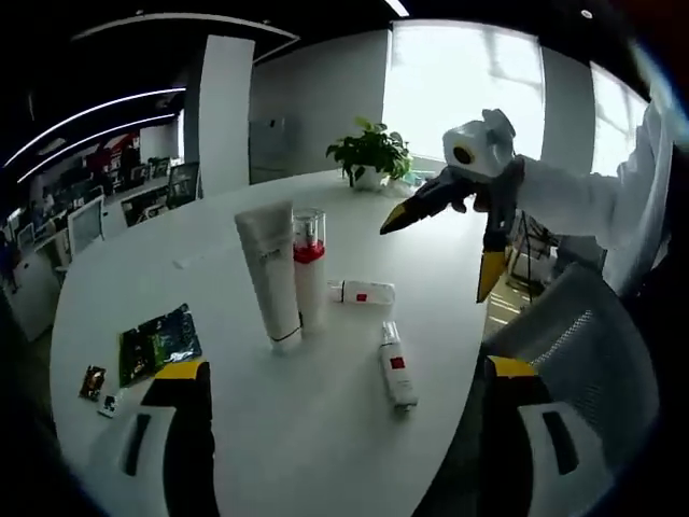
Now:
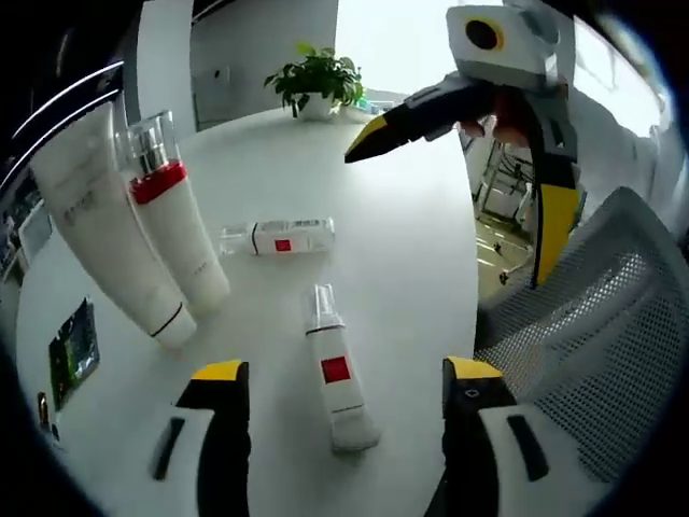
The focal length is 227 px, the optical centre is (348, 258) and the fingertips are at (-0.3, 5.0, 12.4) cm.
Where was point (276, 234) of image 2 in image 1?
[358, 289]
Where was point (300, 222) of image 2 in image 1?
[375, 284]
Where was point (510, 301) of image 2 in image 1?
[504, 339]
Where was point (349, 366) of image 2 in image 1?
[404, 362]
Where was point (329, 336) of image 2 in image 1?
[393, 347]
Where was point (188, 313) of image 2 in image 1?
[298, 332]
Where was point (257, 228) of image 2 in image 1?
[345, 284]
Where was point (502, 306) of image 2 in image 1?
[497, 344]
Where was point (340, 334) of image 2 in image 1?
[399, 347]
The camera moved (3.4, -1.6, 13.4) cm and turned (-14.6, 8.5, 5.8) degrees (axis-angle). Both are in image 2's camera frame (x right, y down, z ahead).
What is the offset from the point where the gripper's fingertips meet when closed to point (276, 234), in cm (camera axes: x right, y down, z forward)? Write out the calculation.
Match in image 1: (358, 289)
Lens distortion: too large to triangulate
Depth by eye ≈ 21.4 cm
Right of the camera ≈ -7.1 cm
Down from the camera ≈ -2.4 cm
From the fingertips = (right, down, depth) - fingertips = (-7.1, -2.4, 21.4) - (-0.3, 5.0, 12.4) = (-6.8, -7.4, 9.0) cm
Between the fingers? no
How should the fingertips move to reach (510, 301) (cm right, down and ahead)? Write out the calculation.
Match in image 1: (504, 339)
Lens distortion: too large to triangulate
Depth by eye ≈ 16.5 cm
Right of the camera ≈ 14.7 cm
Down from the camera ≈ 3.9 cm
From the fingertips = (right, down, depth) - fingertips = (14.7, 3.9, 16.5) - (-0.3, 5.0, 12.4) = (15.0, -1.1, 4.1) cm
Between the fingers? no
